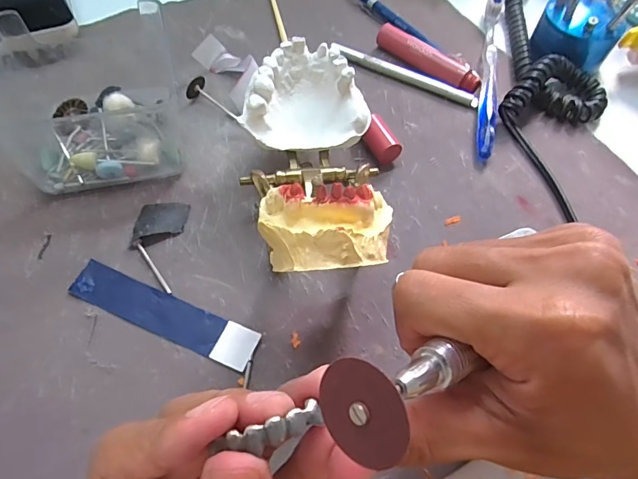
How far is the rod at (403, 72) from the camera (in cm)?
32.9
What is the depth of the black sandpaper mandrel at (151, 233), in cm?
24.5
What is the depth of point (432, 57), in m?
0.324
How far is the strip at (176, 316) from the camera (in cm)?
22.6
